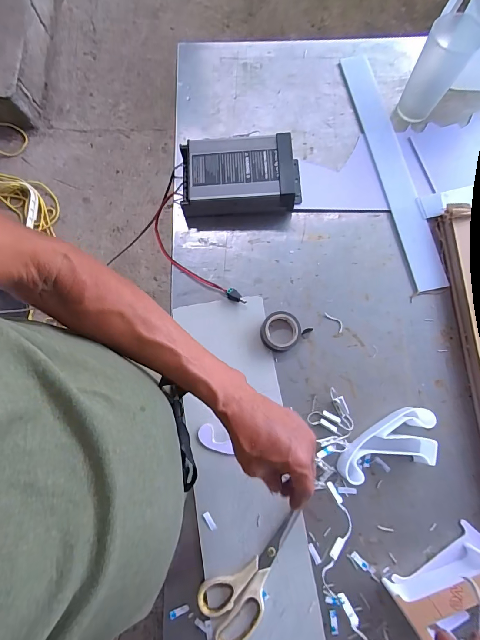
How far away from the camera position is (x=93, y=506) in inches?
9.49

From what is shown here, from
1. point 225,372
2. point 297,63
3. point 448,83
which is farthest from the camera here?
point 297,63

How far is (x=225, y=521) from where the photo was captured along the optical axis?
0.456 m

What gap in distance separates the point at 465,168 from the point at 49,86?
1.773m

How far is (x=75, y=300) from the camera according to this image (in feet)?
1.039

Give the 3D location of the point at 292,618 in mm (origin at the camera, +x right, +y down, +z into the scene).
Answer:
(66, 376, 432)

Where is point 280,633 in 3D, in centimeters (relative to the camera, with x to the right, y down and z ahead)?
(5.0, 38.8, 42.5)

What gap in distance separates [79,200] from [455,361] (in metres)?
1.455

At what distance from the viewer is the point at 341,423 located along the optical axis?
481mm

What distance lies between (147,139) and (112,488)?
61.45 inches

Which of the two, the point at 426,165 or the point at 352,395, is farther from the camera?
the point at 426,165

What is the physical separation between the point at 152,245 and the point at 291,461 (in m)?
1.179

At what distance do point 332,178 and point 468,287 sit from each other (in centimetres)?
27.2

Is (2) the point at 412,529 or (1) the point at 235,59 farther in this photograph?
(1) the point at 235,59

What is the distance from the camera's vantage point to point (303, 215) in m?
0.560

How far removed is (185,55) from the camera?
2.067ft

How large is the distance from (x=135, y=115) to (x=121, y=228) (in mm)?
516

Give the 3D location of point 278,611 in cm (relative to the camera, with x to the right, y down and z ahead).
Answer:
(5.0, 37.0, 43.7)

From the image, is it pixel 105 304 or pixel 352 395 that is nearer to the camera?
pixel 105 304

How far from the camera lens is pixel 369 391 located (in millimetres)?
497

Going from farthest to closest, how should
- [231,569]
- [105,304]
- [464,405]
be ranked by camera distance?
1. [464,405]
2. [231,569]
3. [105,304]

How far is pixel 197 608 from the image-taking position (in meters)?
0.434

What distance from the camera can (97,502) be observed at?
243 mm
